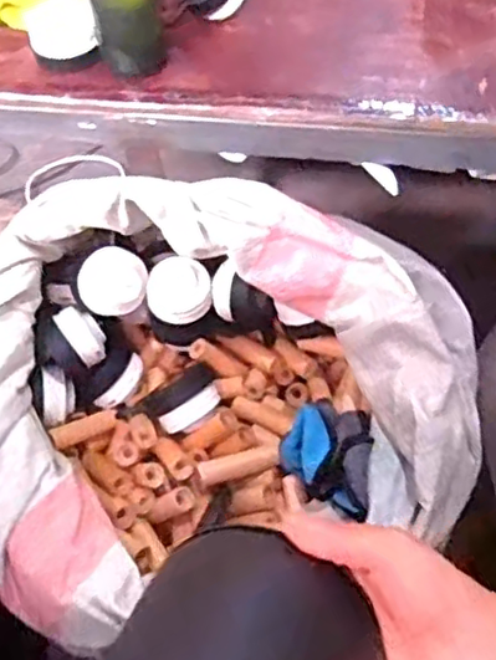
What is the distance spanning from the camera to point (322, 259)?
2.355ft

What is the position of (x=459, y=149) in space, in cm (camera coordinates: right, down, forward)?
(21.5, -18.3, 74.0)

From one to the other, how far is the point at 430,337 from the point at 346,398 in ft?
0.431

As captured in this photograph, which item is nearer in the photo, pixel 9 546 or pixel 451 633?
pixel 451 633

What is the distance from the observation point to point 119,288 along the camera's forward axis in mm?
770

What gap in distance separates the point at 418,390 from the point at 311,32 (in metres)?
0.392

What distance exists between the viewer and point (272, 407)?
825 millimetres

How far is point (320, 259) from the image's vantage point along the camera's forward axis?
71.8cm

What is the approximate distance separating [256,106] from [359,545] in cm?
47.1

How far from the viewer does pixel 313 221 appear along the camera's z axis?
0.686 metres

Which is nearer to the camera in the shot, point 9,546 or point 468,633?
point 468,633

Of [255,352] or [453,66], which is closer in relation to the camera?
[453,66]

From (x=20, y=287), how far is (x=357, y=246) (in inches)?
12.86

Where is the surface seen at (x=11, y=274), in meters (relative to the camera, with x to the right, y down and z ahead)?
(-0.226, -0.055, 0.739)

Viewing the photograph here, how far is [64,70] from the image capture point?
76.3cm

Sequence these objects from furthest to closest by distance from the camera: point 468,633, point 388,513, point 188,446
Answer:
point 188,446, point 388,513, point 468,633

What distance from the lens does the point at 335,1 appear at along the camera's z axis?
30.63 inches

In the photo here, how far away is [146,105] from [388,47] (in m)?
0.262

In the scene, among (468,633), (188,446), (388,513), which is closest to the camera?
(468,633)

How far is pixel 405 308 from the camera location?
682 millimetres

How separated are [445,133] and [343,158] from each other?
0.371 feet

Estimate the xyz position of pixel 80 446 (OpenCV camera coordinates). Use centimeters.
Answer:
(-17.2, 11.8, 81.5)

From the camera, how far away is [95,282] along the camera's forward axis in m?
0.777
